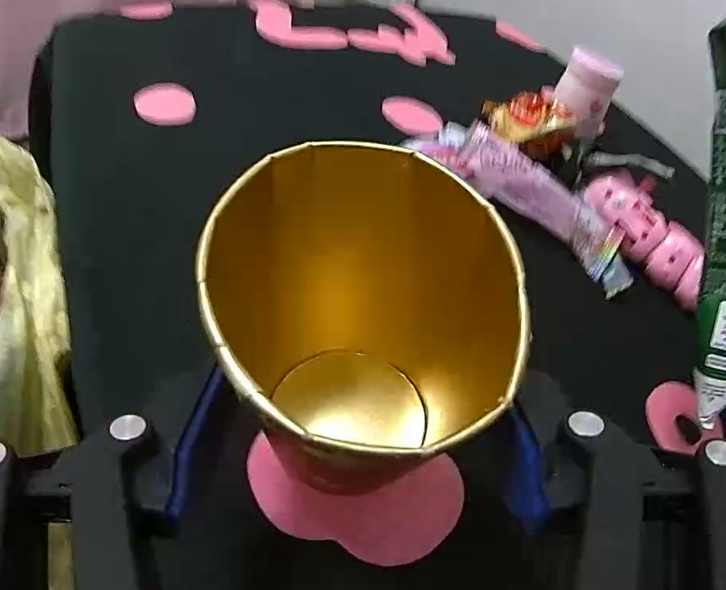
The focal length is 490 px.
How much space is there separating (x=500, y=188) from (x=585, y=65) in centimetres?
17.8

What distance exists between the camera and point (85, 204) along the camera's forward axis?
20.4 cm

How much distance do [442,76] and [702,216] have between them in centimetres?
26.7

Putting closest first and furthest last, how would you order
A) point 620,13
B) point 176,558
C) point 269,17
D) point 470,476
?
point 176,558
point 470,476
point 269,17
point 620,13

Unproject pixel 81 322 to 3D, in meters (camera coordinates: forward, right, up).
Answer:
(0.169, -0.110, -0.015)

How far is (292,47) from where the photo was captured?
0.351m

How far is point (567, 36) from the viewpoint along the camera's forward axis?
98.9 cm

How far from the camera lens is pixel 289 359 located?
0.137 metres

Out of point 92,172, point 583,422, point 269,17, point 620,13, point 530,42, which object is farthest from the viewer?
point 620,13

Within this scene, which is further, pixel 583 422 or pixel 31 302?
pixel 31 302

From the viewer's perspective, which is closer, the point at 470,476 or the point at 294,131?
the point at 470,476

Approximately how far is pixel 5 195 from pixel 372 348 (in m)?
0.219

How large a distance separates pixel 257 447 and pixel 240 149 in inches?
6.59

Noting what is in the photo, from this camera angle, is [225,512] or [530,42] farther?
[530,42]

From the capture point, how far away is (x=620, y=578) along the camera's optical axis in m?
0.048

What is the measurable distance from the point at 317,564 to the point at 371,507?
0.027m

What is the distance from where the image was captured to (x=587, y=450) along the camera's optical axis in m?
0.071

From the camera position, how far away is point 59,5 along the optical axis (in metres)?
0.385

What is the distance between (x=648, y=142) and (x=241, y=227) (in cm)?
47.4

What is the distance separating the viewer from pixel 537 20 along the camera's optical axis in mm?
1084

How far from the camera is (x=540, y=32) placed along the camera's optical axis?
108.6 cm

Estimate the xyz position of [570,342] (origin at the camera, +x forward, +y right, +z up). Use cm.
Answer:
(22.3, 10.1, -2.6)

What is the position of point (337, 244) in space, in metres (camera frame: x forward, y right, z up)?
(0.120, -0.006, 0.012)
